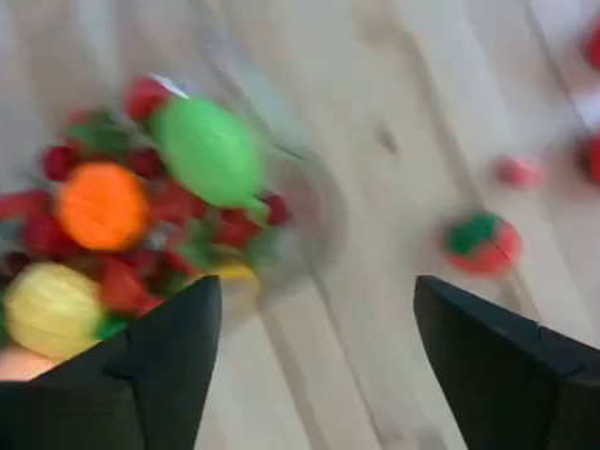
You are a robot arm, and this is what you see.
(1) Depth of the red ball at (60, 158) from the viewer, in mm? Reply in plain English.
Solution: Looking through the camera, the red ball at (60, 158) is about 245 millimeters away.
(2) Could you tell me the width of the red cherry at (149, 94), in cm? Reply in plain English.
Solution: A gripper closing on the red cherry at (149, 94) needs an opening of about 2.8 centimeters.
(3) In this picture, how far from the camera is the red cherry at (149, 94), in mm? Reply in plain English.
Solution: In camera coordinates, the red cherry at (149, 94) has a depth of 248 millimeters.
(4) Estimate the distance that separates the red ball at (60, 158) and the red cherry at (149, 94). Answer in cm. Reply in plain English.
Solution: From the red ball at (60, 158) to the red cherry at (149, 94) it is 6.6 centimeters.
